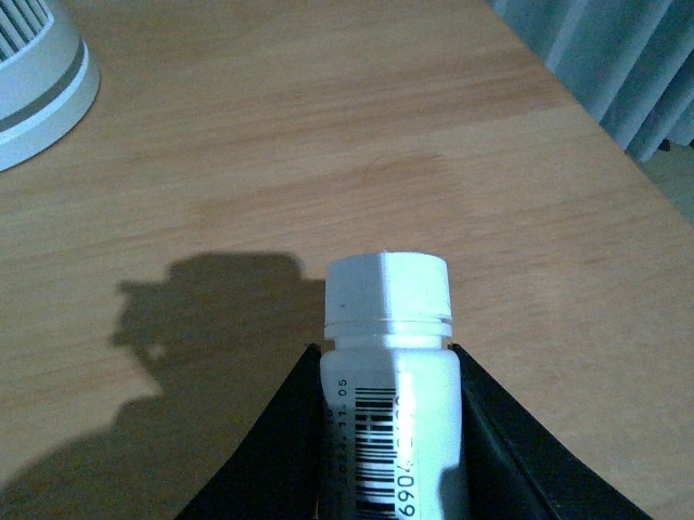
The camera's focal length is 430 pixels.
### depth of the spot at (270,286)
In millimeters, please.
Roughly 161 mm from the viewpoint.

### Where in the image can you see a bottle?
(388,367)

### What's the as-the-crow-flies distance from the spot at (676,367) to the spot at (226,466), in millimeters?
Around 151 mm.

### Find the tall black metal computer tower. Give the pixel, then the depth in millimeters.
This photo doesn't show any tall black metal computer tower.

